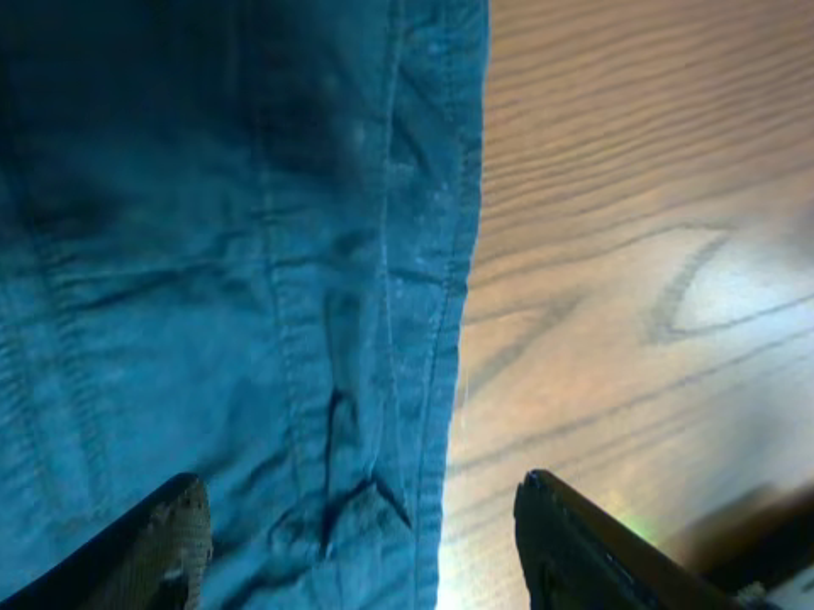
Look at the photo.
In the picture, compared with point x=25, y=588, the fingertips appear higher.
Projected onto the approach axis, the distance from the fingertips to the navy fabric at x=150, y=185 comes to 8.7 cm.
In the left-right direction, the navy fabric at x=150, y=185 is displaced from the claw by 6.1 cm to the left.
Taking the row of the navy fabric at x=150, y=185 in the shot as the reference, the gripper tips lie below it.
